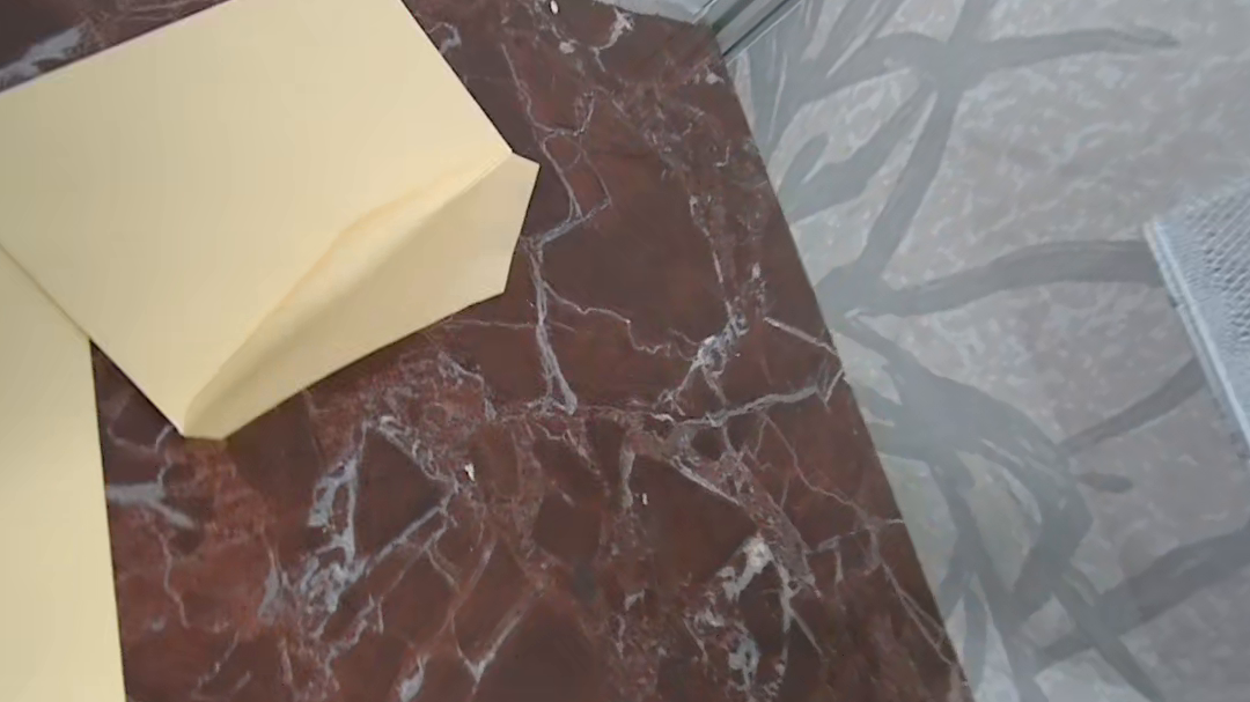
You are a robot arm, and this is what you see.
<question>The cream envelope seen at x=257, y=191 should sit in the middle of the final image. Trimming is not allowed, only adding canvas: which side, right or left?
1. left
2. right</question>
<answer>1</answer>
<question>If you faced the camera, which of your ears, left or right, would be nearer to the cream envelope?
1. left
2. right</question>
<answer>2</answer>
